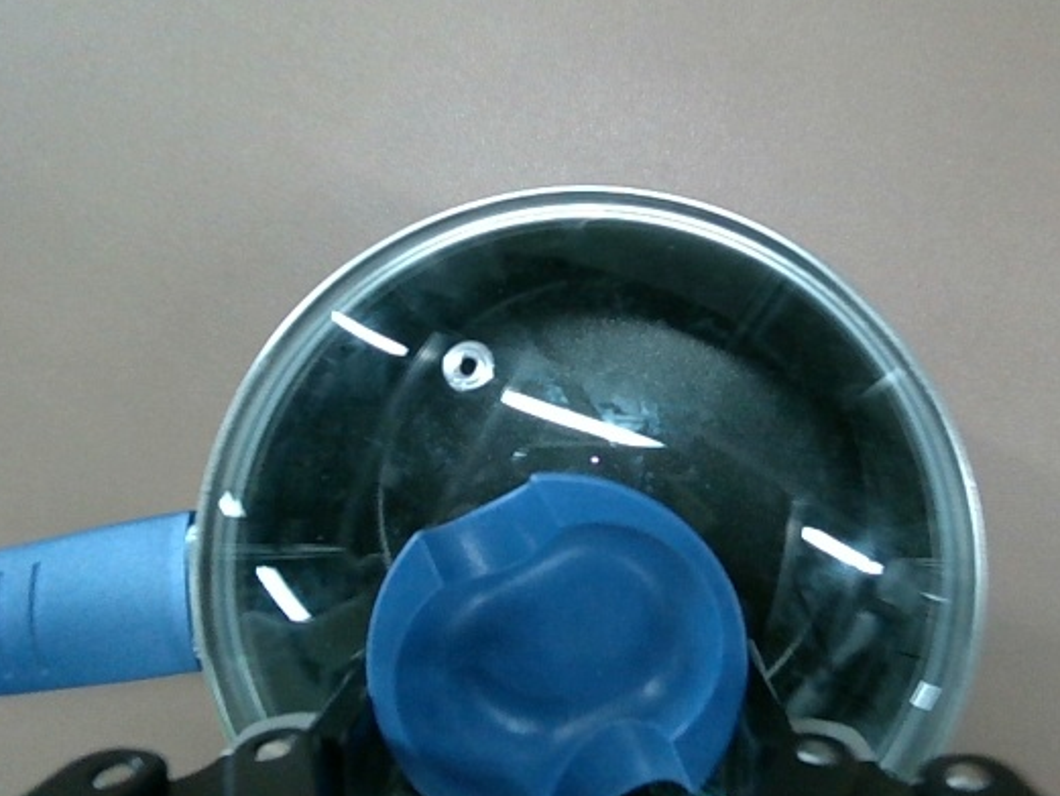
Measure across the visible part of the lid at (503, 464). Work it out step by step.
Actual size ≈ 16.8 cm
Opposite edges: (216, 446), (976, 496)
Size in pixels = √((976 − 216)² + (496 − 446)²) = 762 px
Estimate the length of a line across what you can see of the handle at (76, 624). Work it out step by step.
Actual size ≈ 3.4 cm
Opposite edges: (67, 537), (83, 682)
Size in pixels = √((83 − 67)² + (682 − 537)²) = 146 px
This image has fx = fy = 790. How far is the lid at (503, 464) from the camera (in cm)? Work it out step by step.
Depth = focal length × actual size / size in pixels = 790 × 16.8 / 762 = 17.4 cm
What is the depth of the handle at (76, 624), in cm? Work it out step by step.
Depth = focal length × actual size / size in pixels = 790 × 3.4 / 146 = 18.4 cm
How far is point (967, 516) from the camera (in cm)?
17.1
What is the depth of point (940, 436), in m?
0.169
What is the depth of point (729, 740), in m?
0.125
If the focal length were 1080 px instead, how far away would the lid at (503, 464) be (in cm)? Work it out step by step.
Depth = focal length × actual size / size in pixels = 1080 × 16.8 / 762 = 23.8 cm
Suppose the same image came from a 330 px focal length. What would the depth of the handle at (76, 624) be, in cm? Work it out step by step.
Depth = focal length × actual size / size in pixels = 330 × 3.4 / 146 = 7.7 cm
